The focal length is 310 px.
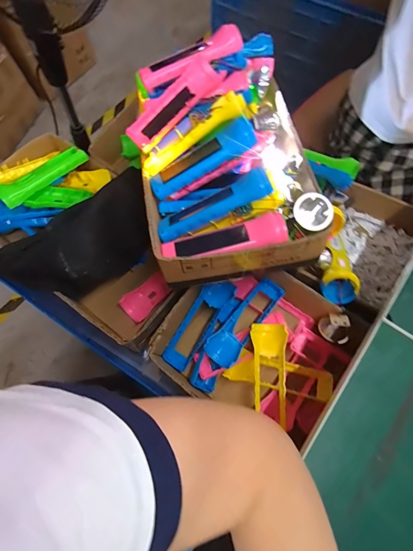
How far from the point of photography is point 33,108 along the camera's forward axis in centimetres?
139.5

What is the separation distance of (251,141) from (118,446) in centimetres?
37.9

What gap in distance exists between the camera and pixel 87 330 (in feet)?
1.709

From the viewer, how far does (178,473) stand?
16.2 centimetres

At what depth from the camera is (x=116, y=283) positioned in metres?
0.558

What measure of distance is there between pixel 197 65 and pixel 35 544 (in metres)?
0.514

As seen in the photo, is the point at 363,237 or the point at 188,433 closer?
the point at 188,433

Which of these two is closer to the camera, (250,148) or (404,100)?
(250,148)

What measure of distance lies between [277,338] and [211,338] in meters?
0.097

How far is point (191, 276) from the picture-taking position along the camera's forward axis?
1.264 ft

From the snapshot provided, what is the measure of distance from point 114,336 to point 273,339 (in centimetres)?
23.0

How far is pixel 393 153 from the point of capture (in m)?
0.525

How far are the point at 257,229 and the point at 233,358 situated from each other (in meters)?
0.195

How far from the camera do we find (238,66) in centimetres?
44.3

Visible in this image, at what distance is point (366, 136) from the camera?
0.543 metres

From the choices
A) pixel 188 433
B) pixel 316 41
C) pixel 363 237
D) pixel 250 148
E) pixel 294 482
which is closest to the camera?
pixel 188 433

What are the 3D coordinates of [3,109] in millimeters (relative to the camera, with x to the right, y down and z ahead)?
(-838, -683, 1264)

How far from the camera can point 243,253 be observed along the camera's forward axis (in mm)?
356

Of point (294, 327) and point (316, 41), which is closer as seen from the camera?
point (294, 327)

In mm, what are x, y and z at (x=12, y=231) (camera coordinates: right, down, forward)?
(-366, -83, 579)

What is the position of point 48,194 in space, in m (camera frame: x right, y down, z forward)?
(-0.274, -0.141, 0.532)

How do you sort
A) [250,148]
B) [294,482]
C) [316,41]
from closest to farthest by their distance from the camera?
[294,482] < [250,148] < [316,41]

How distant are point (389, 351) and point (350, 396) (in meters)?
0.064
